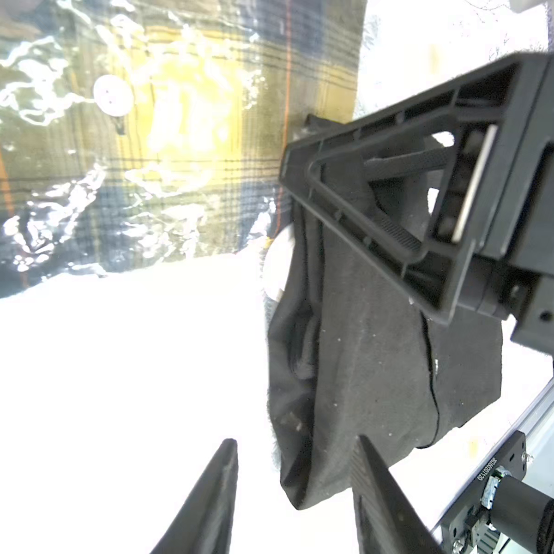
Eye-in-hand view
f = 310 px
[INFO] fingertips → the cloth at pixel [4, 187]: 12.4 centimetres
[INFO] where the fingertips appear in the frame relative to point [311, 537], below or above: above
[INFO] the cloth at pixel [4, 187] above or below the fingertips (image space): above
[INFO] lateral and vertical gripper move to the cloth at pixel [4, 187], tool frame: left 9.6 centimetres, then up 6.6 centimetres
